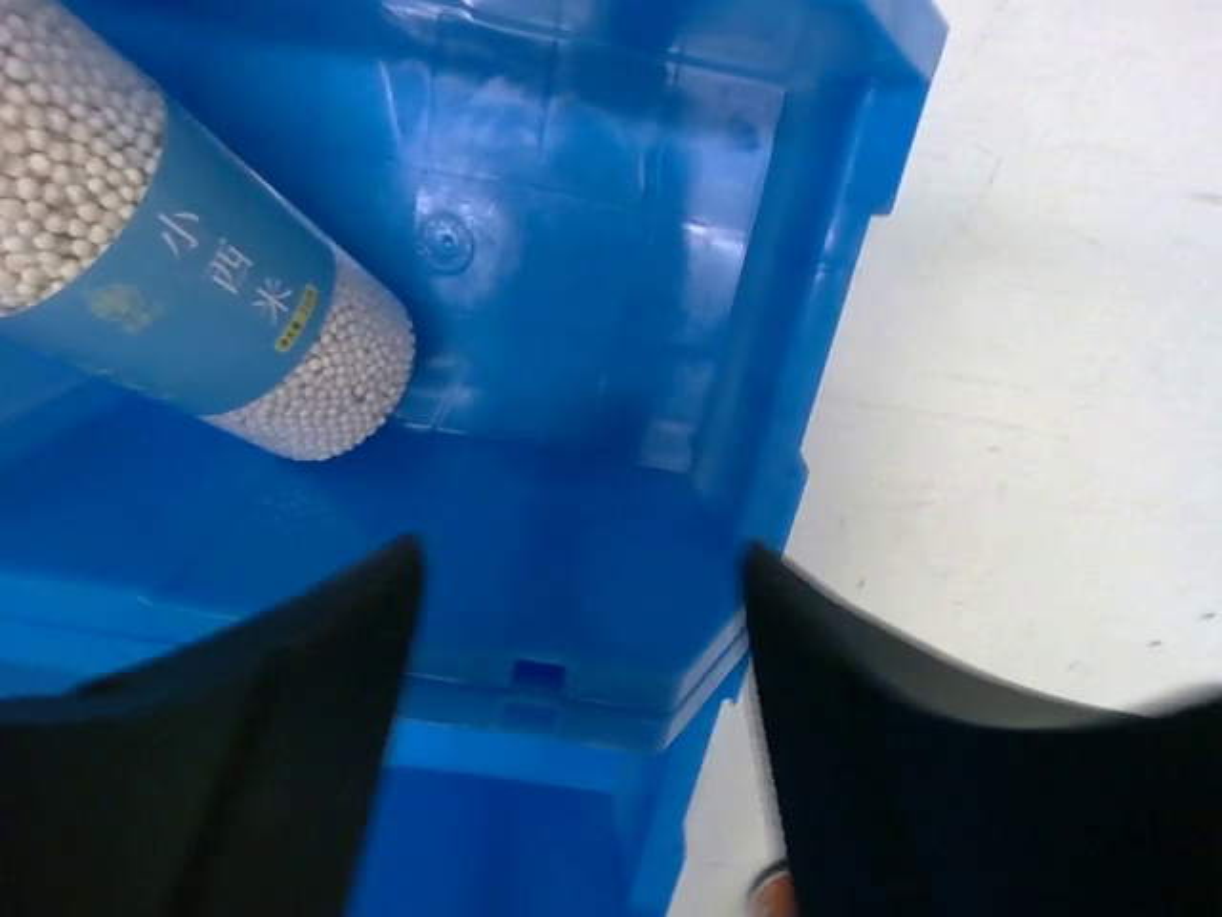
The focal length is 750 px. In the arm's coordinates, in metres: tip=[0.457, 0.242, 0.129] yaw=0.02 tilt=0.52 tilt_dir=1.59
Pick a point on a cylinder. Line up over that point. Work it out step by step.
Cylinder: pixel (159, 268)
Going straight down, the gripper lands at: (594, 399)
Error right in the image ≈ -0.085 m
Error up in the image ≈ 0.053 m
Image right, in the arm's axes = (cos(yaw), sin(yaw)) = (cos(0.02), sin(0.02)) = (1.000, 0.020)
Image up, in the arm's axes = (-sin(yaw), cos(yaw)) = (-0.020, 1.000)
Move = error right * image right + error up * image up = -0.085 * (1.000, 0.020) + 0.053 * (-0.020, 1.000) = (-0.086, 0.051) m
Goal = tip + move = (0.457, 0.242) + (-0.086, 0.051) = (0.371, 0.293) m
Distance to move = sqrt((-0.086)^2 + 0.051^2) = 0.100 m
Lined up before moving (within 0.02 m)? 0.100 >= 0.02, so no
